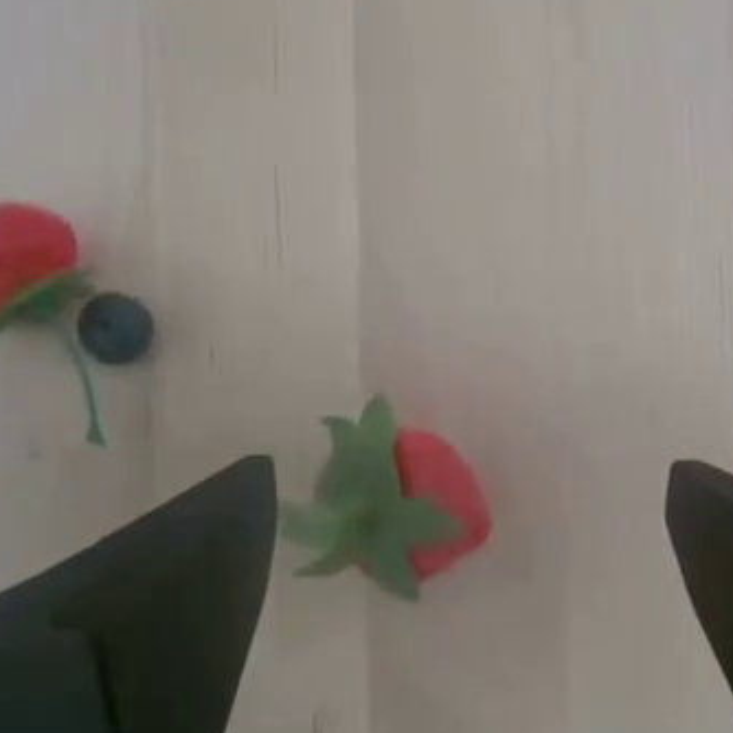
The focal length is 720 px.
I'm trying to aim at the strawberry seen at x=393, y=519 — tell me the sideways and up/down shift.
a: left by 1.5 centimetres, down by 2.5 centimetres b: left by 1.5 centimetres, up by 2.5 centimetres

a: left by 1.5 centimetres, down by 2.5 centimetres

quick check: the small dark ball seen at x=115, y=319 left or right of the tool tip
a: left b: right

a: left

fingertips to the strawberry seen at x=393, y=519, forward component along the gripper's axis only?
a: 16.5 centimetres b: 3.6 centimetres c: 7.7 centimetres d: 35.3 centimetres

b: 3.6 centimetres

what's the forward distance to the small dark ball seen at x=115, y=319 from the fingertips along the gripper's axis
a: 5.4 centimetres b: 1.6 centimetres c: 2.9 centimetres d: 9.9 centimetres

a: 5.4 centimetres

